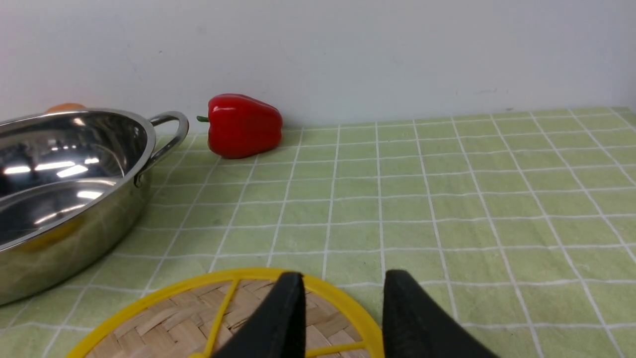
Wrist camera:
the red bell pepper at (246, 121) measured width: 85 mm
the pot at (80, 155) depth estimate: 476 mm
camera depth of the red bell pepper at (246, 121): 488 mm
